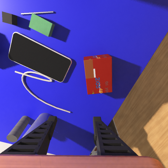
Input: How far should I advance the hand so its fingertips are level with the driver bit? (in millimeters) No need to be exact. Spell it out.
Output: one hundred eighty-four millimetres
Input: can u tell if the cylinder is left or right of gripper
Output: left
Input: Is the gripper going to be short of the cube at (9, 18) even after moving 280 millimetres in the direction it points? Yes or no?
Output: no
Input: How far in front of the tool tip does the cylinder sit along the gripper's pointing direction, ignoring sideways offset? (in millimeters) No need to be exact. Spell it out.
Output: one hundred thirty-two millimetres
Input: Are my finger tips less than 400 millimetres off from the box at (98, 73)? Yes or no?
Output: yes
